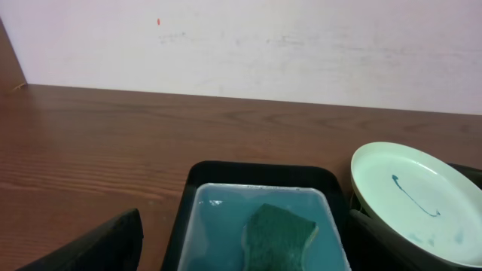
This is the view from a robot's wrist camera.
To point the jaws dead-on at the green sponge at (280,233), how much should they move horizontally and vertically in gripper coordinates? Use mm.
Right 39 millimeters, down 128 millimeters.
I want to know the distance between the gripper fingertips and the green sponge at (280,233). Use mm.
173 millimeters.
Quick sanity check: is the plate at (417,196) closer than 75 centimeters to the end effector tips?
Yes.
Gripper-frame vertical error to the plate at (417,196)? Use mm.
Down 147 millimeters.
